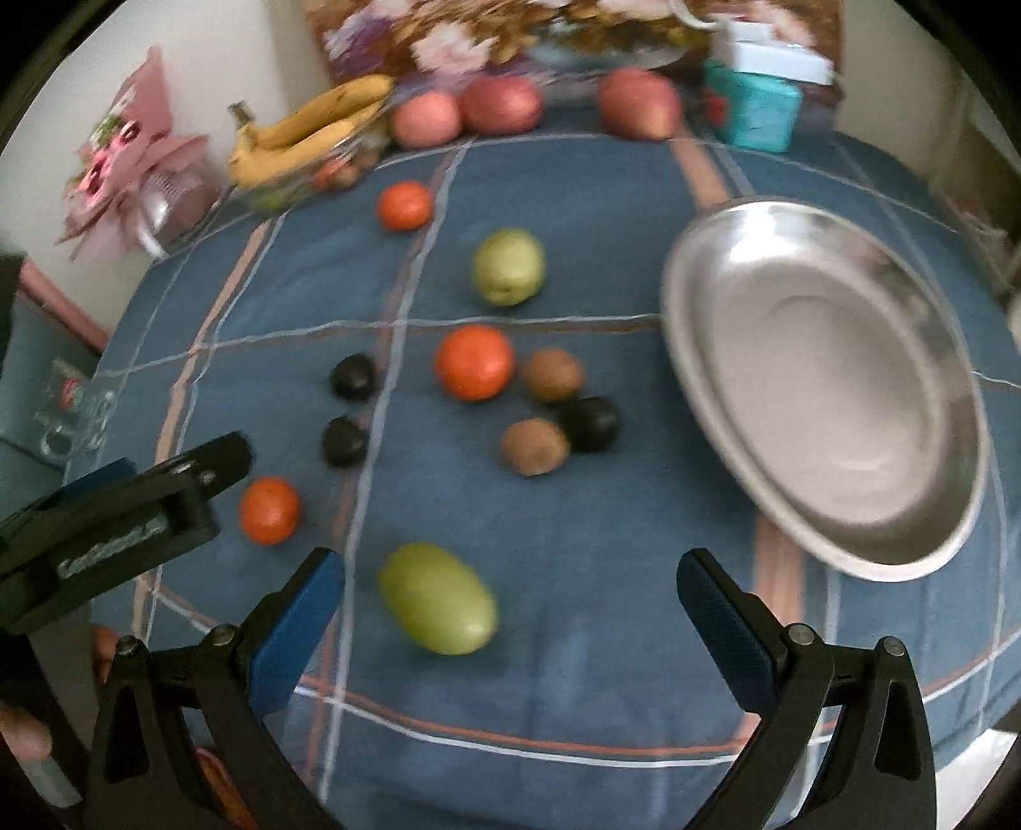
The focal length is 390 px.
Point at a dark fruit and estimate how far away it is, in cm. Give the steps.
Position in the image: (590, 422)
Edge pixels: (563, 430), (619, 418)
Span in pixels = √((619 − 563)² + (430 − 418)²) = 57 px
True span ≈ 2.4 cm
Distance from the camera = focal length × true span ÷ span in pixels = 390 × 2.4 ÷ 57 = 16.4 cm
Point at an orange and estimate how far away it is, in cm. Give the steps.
Position in the image: (473, 355)
Edge pixels: (434, 362), (514, 362)
Span in pixels = 514 − 434 = 80 px
True span ≈ 3.7 cm
Distance from the camera = focal length × true span ÷ span in pixels = 390 × 3.7 ÷ 80 = 18.0 cm
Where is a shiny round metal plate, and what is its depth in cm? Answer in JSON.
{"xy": [824, 370], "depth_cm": 16.5}
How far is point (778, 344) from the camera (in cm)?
17.4
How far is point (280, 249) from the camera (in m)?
0.282
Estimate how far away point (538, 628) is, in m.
0.149
